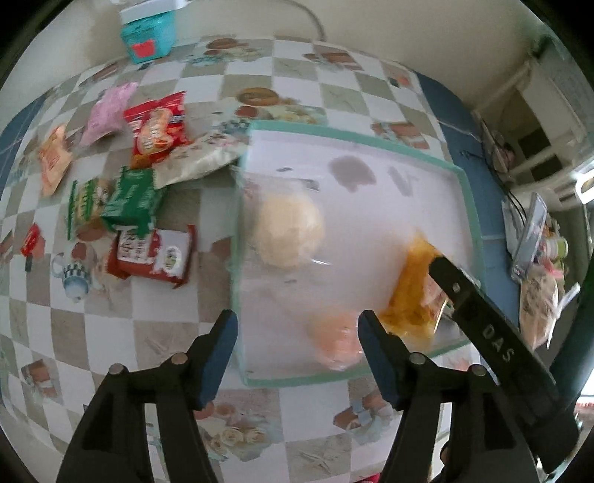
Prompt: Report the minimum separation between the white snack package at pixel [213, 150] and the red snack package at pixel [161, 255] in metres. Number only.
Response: 0.03

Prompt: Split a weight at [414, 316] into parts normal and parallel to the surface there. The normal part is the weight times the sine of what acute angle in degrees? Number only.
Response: 38

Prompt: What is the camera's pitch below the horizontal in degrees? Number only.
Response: 72

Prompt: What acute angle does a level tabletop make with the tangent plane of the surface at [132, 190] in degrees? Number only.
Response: 28

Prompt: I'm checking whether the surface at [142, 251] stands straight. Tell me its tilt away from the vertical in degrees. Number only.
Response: 87

